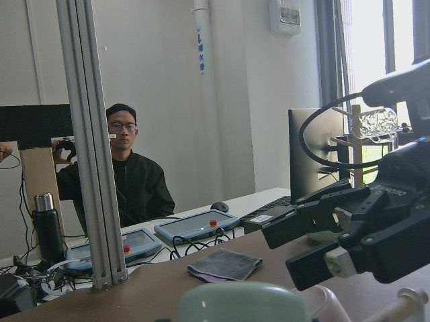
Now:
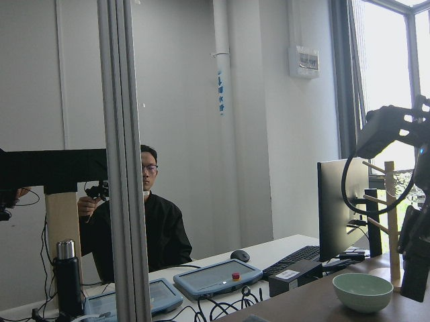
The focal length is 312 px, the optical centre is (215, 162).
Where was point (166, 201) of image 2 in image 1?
[148, 159]
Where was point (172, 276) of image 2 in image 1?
[152, 226]
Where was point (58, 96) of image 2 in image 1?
[30, 55]
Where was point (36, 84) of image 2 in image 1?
[6, 42]
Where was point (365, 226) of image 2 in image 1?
[337, 172]
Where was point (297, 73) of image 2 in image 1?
[279, 29]
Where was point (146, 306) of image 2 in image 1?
[118, 240]
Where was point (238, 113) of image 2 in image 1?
[219, 72]
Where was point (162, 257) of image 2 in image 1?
[144, 212]
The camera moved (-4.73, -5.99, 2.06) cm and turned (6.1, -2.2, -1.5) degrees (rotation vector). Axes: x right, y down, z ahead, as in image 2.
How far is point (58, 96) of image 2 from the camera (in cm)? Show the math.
Same point in image 1: (30, 55)
Lens distortion: small
With the camera's turn undone = (30, 55) rotated by (-6.1, 2.2, 1.5) degrees = (53, 88)
Parallax in y = 88 − 96 = -8 px, too small to triangulate
Depth by eye ≈ 220.3 cm
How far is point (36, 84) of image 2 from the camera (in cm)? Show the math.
Same point in image 1: (6, 42)
Lens distortion: small
With the camera's turn undone = (6, 42) rotated by (-6.1, 2.2, 1.5) degrees = (32, 76)
Parallax in y = 76 − 84 = -8 px, too small to triangulate
Depth by eye ≈ 213.6 cm
